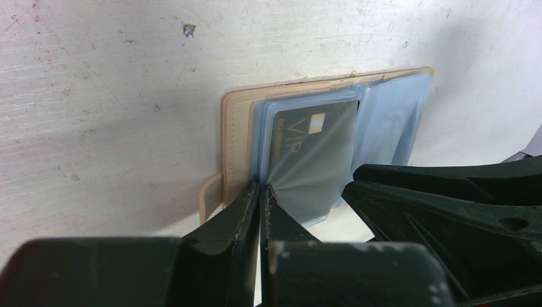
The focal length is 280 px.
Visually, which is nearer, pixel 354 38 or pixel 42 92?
pixel 42 92

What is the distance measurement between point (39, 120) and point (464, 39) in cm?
25.4

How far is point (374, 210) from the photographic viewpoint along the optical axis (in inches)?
6.34

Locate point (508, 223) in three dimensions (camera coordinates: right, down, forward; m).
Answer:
(0.104, 0.029, 0.119)

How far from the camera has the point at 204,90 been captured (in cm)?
11.3

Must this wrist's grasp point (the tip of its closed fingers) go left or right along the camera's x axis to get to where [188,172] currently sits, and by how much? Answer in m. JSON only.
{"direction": "left", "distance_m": 0.033}

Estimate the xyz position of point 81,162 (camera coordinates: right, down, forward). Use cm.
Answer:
(-7.0, 0.2, 10.2)

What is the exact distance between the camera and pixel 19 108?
8.4cm

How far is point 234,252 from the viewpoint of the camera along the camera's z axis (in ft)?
0.214

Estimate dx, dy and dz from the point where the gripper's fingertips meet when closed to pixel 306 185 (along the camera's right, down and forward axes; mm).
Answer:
(28, 0, 20)

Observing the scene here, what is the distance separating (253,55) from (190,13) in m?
0.030

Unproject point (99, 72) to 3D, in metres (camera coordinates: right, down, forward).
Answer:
(-0.056, -0.028, 0.090)

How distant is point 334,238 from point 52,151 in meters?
0.218

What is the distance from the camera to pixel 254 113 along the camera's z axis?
129 millimetres

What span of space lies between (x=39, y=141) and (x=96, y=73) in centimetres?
3.0

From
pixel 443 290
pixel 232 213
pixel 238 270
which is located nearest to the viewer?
pixel 443 290

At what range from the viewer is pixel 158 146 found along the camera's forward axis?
0.377 ft

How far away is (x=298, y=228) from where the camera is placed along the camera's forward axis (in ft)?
0.280

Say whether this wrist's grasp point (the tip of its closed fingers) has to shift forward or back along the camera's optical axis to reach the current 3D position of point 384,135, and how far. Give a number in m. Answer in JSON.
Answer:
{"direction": "forward", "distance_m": 0.046}

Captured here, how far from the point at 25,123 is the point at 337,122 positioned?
13.7cm

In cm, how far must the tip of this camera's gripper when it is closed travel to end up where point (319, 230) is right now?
10.1

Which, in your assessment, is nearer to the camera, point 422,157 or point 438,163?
point 422,157

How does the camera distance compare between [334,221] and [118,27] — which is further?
[334,221]

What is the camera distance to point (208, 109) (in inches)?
4.67

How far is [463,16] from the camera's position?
18.3cm

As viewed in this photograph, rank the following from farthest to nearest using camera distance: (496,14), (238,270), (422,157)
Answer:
(422,157), (496,14), (238,270)

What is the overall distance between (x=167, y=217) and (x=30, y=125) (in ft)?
0.224
